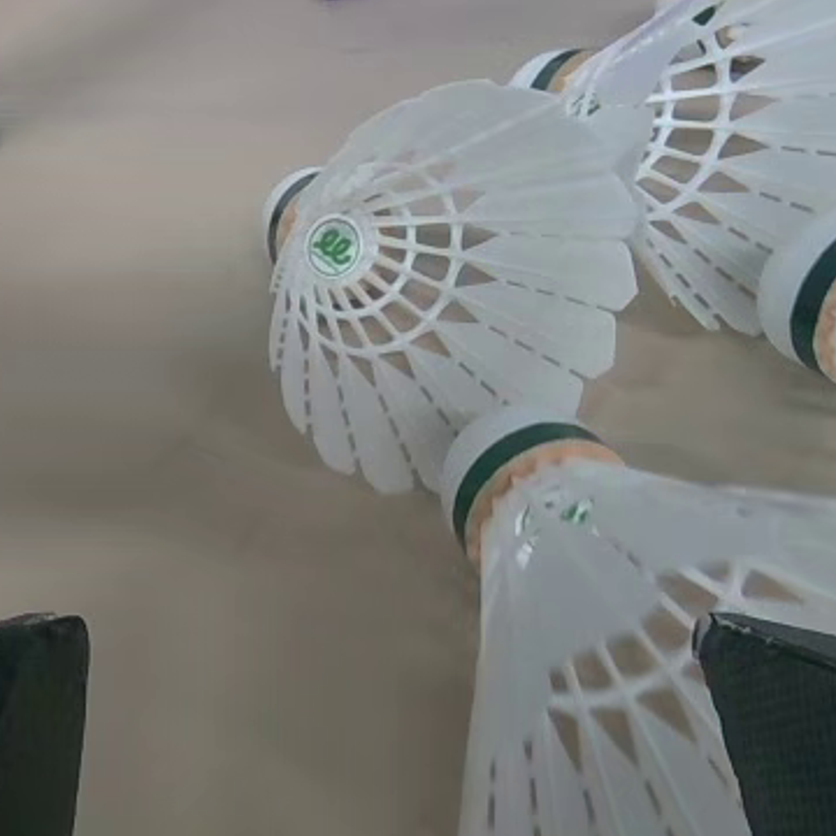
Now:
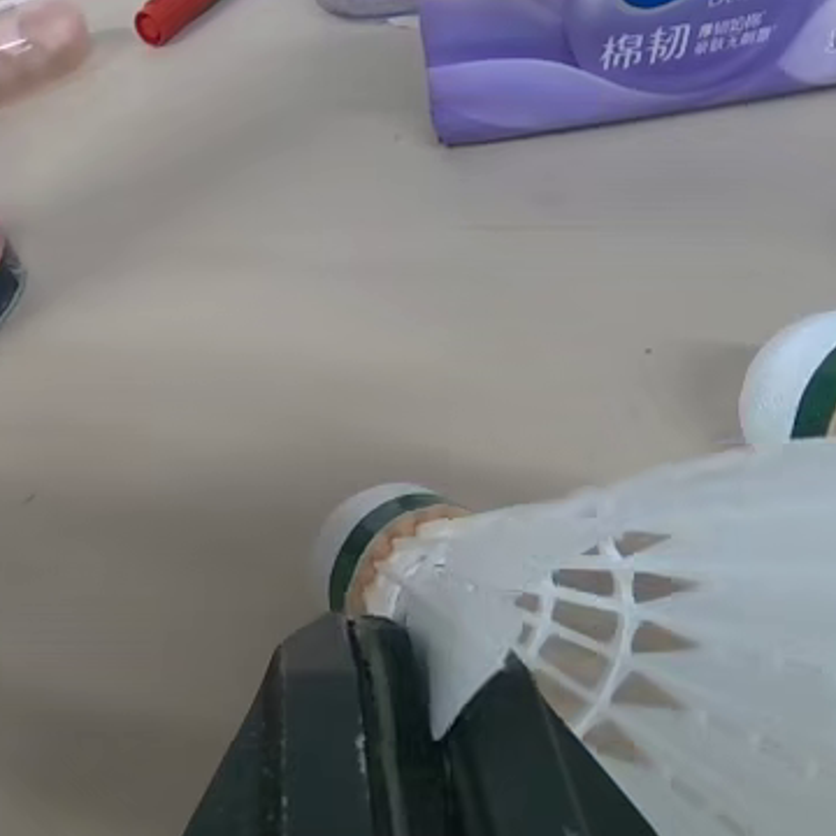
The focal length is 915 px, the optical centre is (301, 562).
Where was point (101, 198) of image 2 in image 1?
[55, 57]
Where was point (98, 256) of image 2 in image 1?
[53, 98]
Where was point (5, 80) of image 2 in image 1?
out of view
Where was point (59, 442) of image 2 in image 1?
[24, 220]
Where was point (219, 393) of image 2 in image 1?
[145, 177]
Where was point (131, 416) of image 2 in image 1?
[79, 198]
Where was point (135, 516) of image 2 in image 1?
[82, 256]
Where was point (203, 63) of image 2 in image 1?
out of view
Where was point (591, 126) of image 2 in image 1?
out of view
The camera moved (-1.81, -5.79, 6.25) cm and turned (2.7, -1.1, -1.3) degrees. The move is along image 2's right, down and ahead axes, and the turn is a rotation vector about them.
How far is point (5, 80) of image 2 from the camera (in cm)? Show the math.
Same point in image 1: out of view, so can't triangulate
Depth ≈ 32.2 cm
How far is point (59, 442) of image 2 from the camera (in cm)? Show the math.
Same point in image 1: (24, 220)
Lens distortion: small
With the camera's turn undone = (24, 220) rotated by (-2.7, 1.1, 1.3) degrees = (55, 264)
Parallax in y = 264 - 442 = -178 px
Pixels from centre = 264 - 562 = -298 px
Depth = (focal length * move down - pixels from centre * move ahead) / parallax = (915 * (-5.79) - (-298) * 6.25) / (-178) = (-5297.85 - (-1862.5)) / (-178) = -3435.35 / (-178) = 19.3 cm
